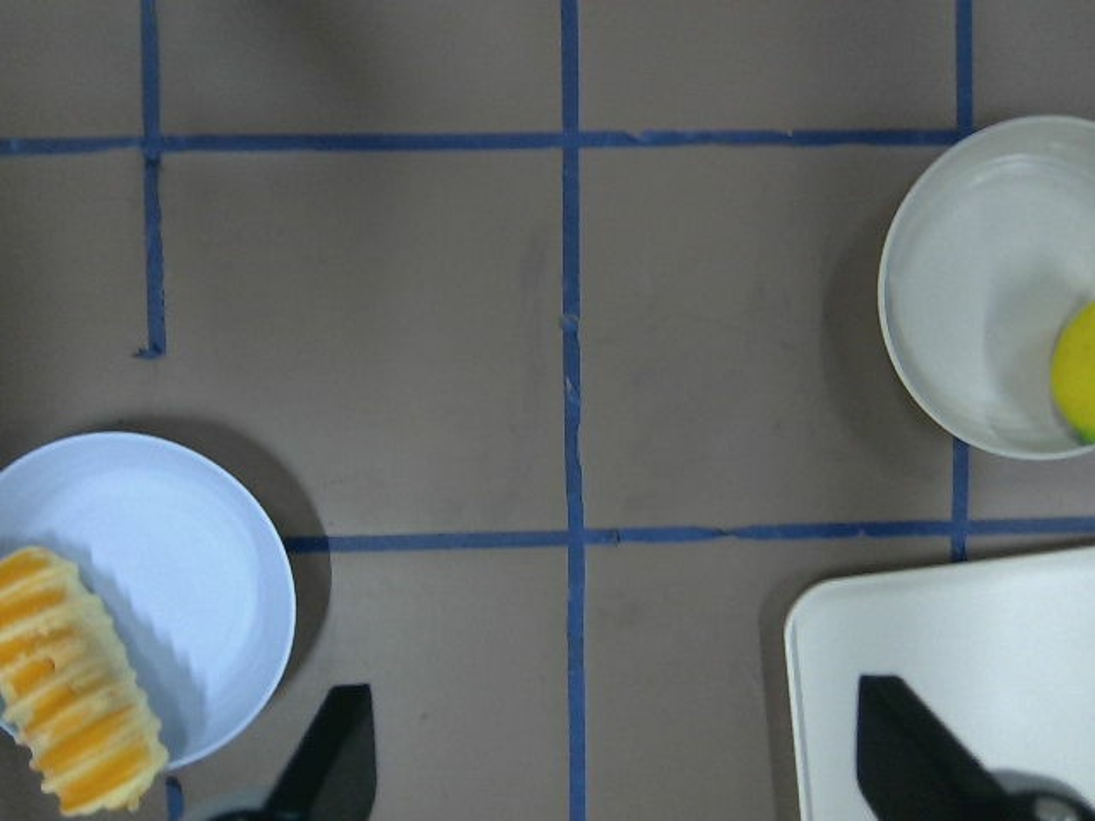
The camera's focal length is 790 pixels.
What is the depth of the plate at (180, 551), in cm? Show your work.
True size ≈ 18.7 cm
Opposite edges: (60, 442), (266, 700)
Size in the image = √((266 − 60)² + (700 − 442)²) = 330 px
Distance = focal length × true size / size in the image = 790 × 18.7 / 330 = 44.8 cm
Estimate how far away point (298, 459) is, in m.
0.474
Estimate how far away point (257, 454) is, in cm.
47.3
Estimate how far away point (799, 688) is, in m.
0.491
